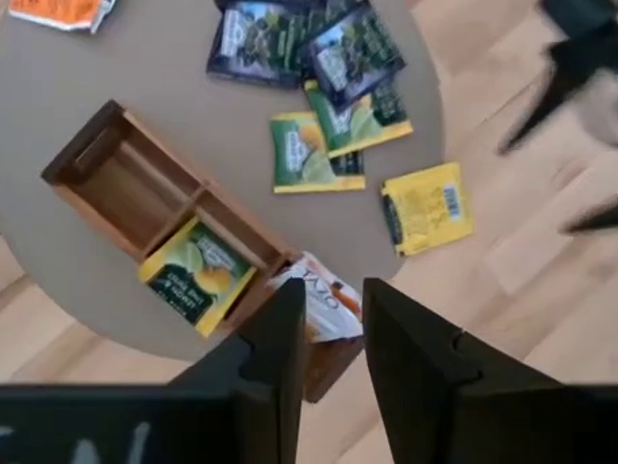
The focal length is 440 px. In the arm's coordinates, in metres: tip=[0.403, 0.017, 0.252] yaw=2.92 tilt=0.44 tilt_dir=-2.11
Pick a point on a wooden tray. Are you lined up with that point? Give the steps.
Wooden tray: at (137, 191)
Spot straight below the gripper: (267, 270)
Offset right in the picture ≈ -0.101 m
Offset up in the picture ≈ 0.061 m
Picture right, in the arm's axes = (cos(yaw), sin(yaw)) = (cos(2.92), sin(2.92)) = (-0.976, 0.220)
Picture up, in the arm's axes = (-sin(yaw), cos(yaw)) = (-0.220, -0.976)
Move = offset right × picture right + offset up × picture up = -0.101 × (-0.976, 0.220) + 0.061 × (-0.220, -0.976) = (0.085, -0.082) m
Target = tip + move = (0.403, 0.017) + (0.085, -0.082) = (0.488, -0.065) m
Length of the move = √(0.085² + (-0.082)²) = 0.118 m
Lined up (within 0.02 m)? 0.118 ≥ 0.02, so no
